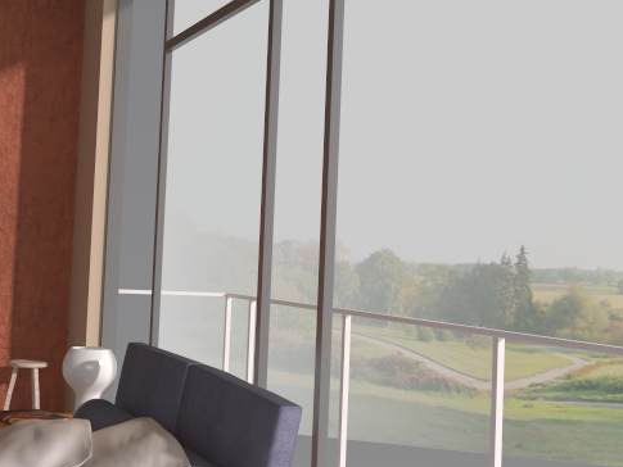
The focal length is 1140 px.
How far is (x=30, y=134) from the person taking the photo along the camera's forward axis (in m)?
7.18

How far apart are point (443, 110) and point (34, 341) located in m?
17.1

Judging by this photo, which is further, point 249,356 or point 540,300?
point 540,300

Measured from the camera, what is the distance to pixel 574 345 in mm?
3774

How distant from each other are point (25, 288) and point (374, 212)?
1682 cm

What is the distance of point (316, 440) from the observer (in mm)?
3837

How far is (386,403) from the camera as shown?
23.5m

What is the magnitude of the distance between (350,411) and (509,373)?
3.34 metres

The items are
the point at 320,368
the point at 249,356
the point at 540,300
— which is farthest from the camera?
the point at 540,300

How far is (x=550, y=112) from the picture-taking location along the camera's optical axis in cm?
2272

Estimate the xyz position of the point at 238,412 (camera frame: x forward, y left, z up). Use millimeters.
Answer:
(3180, 205, -497)

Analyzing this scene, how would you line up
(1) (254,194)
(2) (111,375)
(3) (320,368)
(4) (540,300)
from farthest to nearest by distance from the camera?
(1) (254,194) → (4) (540,300) → (2) (111,375) → (3) (320,368)

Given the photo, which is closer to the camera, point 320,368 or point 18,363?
point 320,368

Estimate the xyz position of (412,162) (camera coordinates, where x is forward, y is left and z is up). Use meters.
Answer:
(23.49, -2.07, 1.47)

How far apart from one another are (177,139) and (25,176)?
17988 mm

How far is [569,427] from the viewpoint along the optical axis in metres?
22.4

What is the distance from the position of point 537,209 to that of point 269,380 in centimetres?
659

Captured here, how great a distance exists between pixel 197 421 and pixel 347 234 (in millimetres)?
20392

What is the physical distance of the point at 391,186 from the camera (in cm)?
2360

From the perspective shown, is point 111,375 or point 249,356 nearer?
point 111,375

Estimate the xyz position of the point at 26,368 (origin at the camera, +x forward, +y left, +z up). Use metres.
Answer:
(7.17, 1.81, -0.86)

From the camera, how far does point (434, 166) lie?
23.4 metres

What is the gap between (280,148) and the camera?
2433cm
